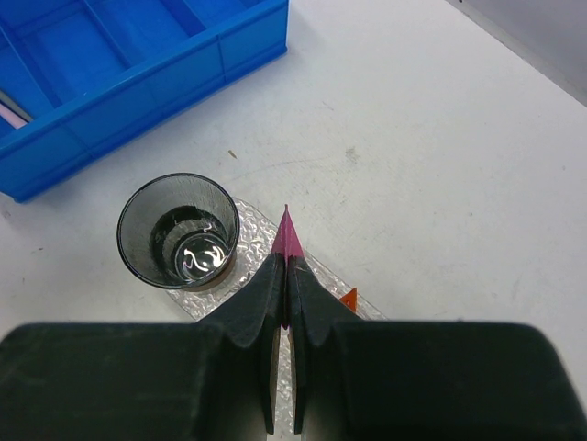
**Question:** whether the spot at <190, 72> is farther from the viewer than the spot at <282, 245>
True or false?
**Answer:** true

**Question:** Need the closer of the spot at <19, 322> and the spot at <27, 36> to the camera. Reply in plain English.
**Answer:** When the spot at <19, 322> and the spot at <27, 36> are compared by distance to the camera, the closer is the spot at <19, 322>.

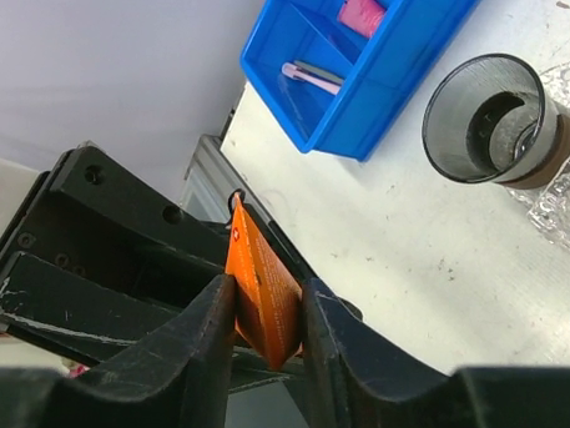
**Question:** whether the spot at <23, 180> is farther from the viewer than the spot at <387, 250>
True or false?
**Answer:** false

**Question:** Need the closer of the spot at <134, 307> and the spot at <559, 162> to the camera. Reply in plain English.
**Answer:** When the spot at <134, 307> and the spot at <559, 162> are compared by distance to the camera, the closer is the spot at <134, 307>.

